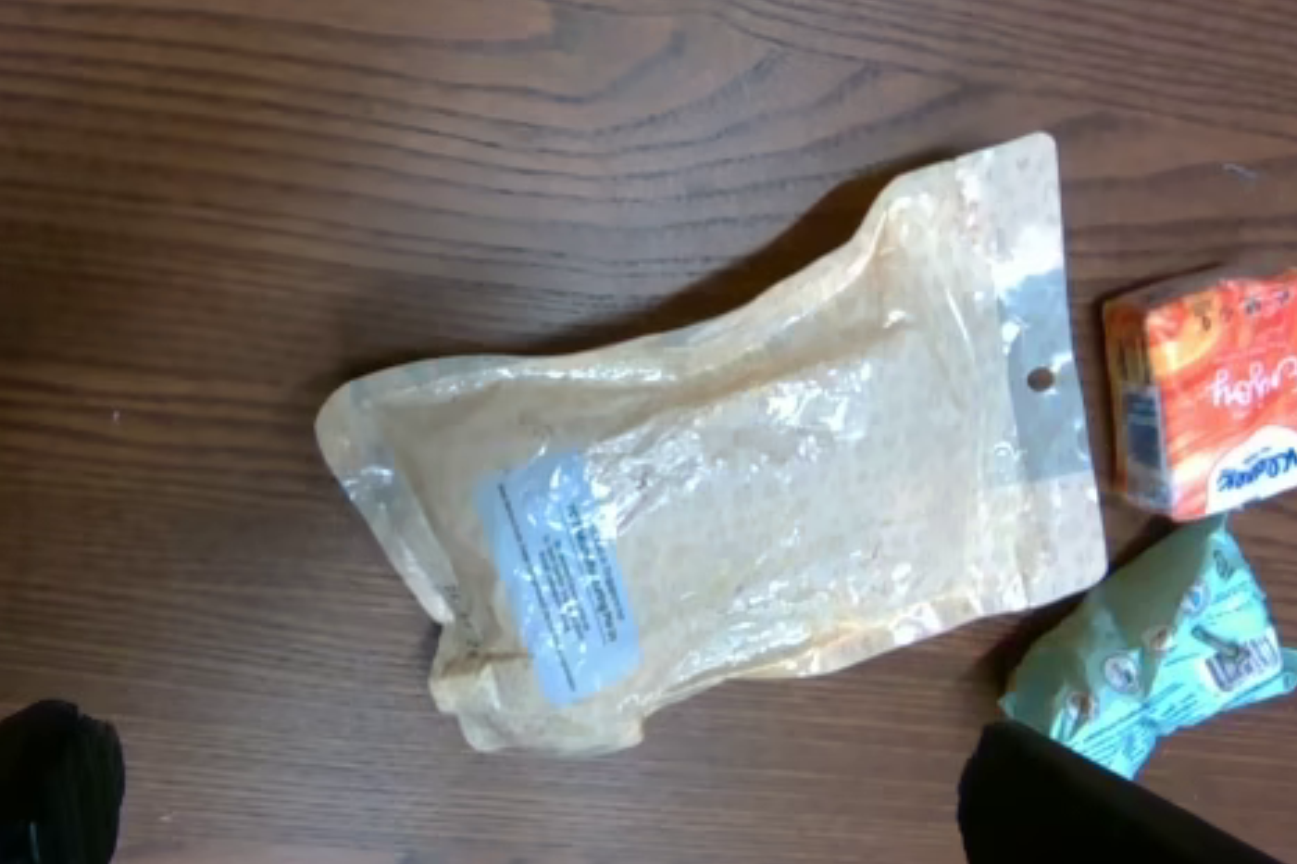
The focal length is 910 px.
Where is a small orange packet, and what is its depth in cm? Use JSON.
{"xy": [1209, 348], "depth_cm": 28.1}
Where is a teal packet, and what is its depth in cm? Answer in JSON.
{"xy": [1167, 654], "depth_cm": 29.8}
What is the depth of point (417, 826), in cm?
31.8
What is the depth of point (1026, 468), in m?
0.294
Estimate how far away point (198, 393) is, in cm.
27.4
